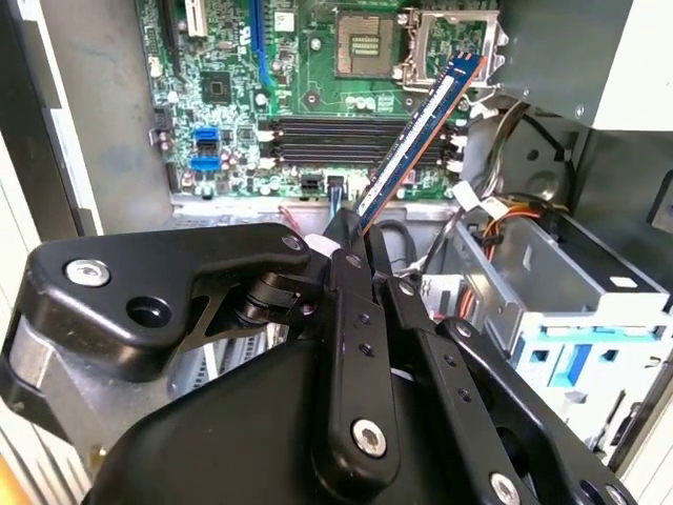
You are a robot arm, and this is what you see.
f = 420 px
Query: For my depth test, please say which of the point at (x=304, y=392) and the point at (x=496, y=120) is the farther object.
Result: The point at (x=496, y=120).
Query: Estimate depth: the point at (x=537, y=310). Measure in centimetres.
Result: 31.7cm.
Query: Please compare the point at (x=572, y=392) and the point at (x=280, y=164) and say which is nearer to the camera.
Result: The point at (x=572, y=392).
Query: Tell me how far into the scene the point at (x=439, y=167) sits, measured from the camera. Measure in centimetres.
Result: 35.0cm.
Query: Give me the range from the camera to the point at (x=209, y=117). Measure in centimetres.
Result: 32.4cm.
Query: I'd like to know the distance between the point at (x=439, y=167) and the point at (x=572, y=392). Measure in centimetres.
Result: 19.6cm.
